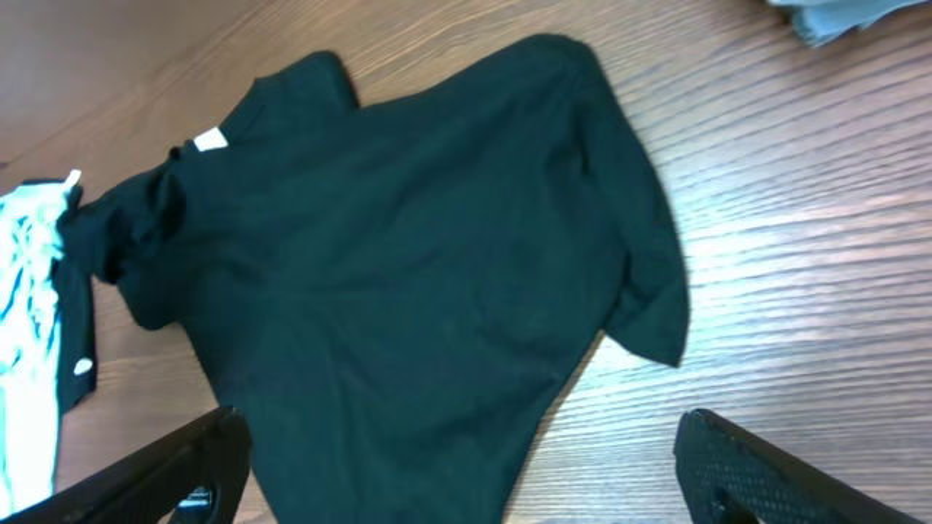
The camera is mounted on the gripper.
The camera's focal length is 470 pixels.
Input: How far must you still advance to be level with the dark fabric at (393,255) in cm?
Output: 28.9 centimeters
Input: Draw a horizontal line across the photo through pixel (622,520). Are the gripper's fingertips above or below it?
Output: above
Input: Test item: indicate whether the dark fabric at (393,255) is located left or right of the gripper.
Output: left
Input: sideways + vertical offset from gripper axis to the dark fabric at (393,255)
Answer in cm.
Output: left by 5.9 centimeters, down by 8.9 centimeters
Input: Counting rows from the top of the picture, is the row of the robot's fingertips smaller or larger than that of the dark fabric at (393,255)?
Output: larger
